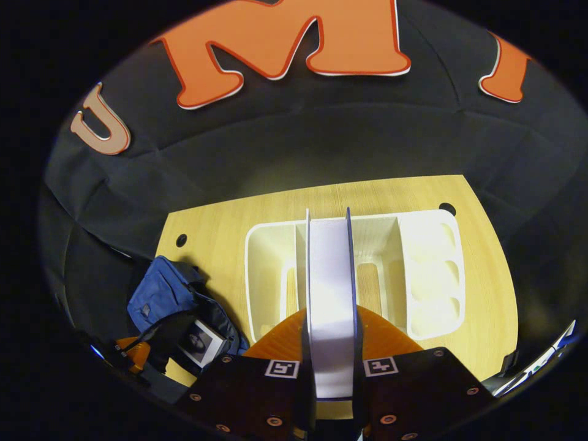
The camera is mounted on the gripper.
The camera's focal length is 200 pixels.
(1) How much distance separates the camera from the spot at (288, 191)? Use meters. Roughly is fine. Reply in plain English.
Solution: The camera sees the spot at (288, 191) at a depth of 0.59 m.
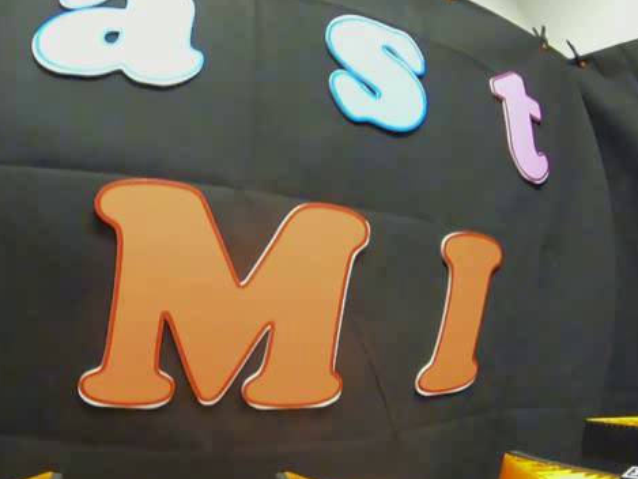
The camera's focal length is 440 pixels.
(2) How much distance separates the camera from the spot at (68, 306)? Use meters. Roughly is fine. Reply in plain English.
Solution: The camera sees the spot at (68, 306) at a depth of 0.45 m.
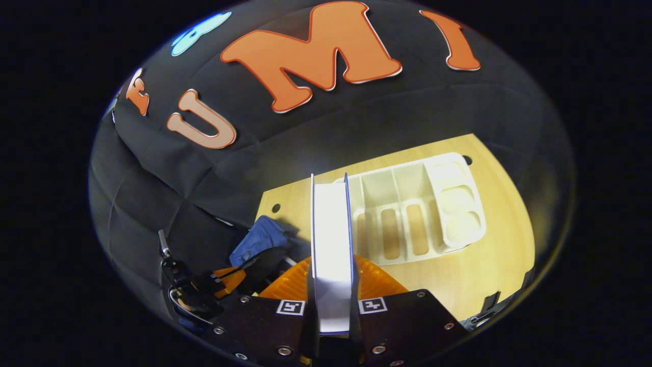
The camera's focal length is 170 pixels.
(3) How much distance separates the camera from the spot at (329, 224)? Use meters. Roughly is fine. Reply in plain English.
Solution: The camera sees the spot at (329, 224) at a depth of 0.14 m.
